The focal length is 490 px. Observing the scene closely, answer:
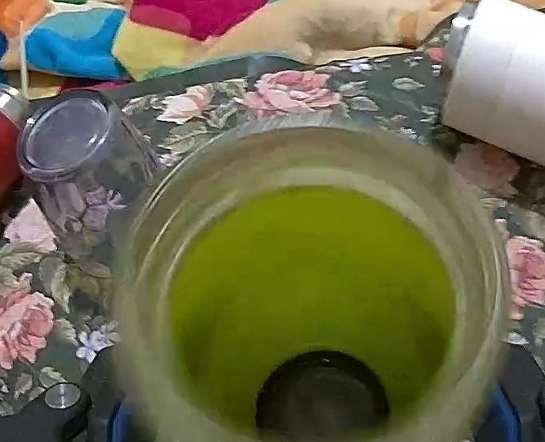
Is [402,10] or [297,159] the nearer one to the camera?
[297,159]

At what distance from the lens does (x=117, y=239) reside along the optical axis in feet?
0.784

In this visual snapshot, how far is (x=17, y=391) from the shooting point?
238 millimetres

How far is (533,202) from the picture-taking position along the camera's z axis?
0.865 ft

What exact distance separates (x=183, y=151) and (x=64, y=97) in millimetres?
96

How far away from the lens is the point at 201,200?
80mm

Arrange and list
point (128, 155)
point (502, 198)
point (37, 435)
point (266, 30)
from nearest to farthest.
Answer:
point (37, 435) → point (128, 155) → point (502, 198) → point (266, 30)

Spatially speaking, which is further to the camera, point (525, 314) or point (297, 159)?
point (525, 314)

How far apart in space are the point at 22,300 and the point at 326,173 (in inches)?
10.01

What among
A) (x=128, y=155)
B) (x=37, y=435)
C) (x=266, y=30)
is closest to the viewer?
(x=37, y=435)

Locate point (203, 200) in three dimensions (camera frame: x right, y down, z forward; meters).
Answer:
(-0.011, -0.003, 0.080)

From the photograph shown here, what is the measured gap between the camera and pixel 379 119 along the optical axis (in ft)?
0.996

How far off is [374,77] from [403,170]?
0.273 metres

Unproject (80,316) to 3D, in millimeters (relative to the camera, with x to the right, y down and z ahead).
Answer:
(-107, 55, 258)

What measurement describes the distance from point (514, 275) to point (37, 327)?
0.268 m

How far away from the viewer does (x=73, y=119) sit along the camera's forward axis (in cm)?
21.6

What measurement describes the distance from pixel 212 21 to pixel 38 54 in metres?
0.209

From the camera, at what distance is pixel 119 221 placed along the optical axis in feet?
0.762

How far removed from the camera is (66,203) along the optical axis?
21.5 cm

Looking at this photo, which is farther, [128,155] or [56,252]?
[56,252]

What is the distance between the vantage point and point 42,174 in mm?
205

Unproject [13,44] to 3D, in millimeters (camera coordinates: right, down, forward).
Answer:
(-318, -203, 508)
